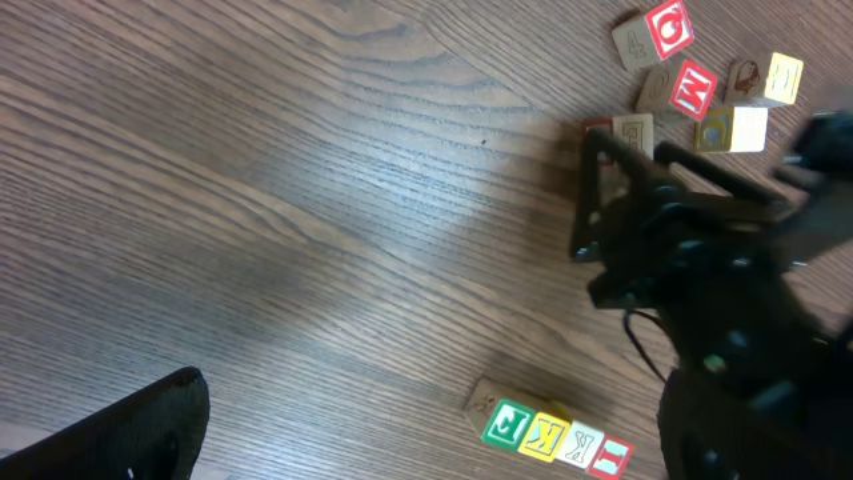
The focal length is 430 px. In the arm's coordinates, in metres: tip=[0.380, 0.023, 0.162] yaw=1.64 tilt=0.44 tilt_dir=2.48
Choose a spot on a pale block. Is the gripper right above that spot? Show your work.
Pale block: pixel (765, 75)
Spot straight below the gripper: (341, 262)
Offset right in the picture: about 0.287 m
Offset up in the picture: about 0.123 m
Picture right, in the arm's axes = (cos(yaw), sin(yaw)) = (cos(1.64), sin(1.64)) = (-0.069, 0.998)
Picture up, in the arm's axes = (-sin(yaw), cos(yaw)) = (-0.998, -0.069)
Move = offset right * picture right + offset up * picture up = 0.287 * (-0.069, 0.998) + 0.123 * (-0.998, -0.069) = (-0.143, 0.278) m
New position = tip + move = (0.380, 0.023) + (-0.143, 0.278) = (0.237, 0.301) m
Distance to move = sqrt((-0.143)^2 + 0.278^2) = 0.313 m
Lined up (within 0.02 m)? 0.313 >= 0.02, so no
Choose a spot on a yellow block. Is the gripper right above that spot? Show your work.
Yellow block: pixel (543, 440)
Spot straight below the gripper: (341, 262)
Offset right in the picture: about 0.124 m
Offset up in the picture: about -0.119 m
Picture right, in the arm's axes = (cos(yaw), sin(yaw)) = (cos(1.64), sin(1.64)) = (-0.069, 0.998)
Picture up, in the arm's axes = (-sin(yaw), cos(yaw)) = (-0.998, -0.069)
Move = offset right * picture right + offset up * picture up = 0.124 * (-0.069, 0.998) + (-0.119) * (-0.998, -0.069) = (0.110, 0.132) m
New position = tip + move = (0.380, 0.023) + (0.110, 0.132) = (0.490, 0.155) m
Distance to move = sqrt(0.110^2 + 0.132^2) = 0.172 m
Lined up (within 0.02 m)? 0.172 >= 0.02, so no
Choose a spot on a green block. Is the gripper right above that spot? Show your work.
Green block: pixel (511, 420)
Spot straight below the gripper: (341, 262)
Offset right in the picture: about 0.100 m
Offset up in the picture: about -0.101 m
Picture right, in the arm's axes = (cos(yaw), sin(yaw)) = (cos(1.64), sin(1.64)) = (-0.069, 0.998)
Picture up, in the arm's axes = (-sin(yaw), cos(yaw)) = (-0.998, -0.069)
Move = offset right * picture right + offset up * picture up = 0.100 * (-0.069, 0.998) + (-0.101) * (-0.998, -0.069) = (0.094, 0.107) m
New position = tip + move = (0.380, 0.023) + (0.094, 0.107) = (0.474, 0.130) m
Distance to move = sqrt(0.094^2 + 0.107^2) = 0.142 m
Lined up (within 0.02 m)? 0.142 >= 0.02, so no
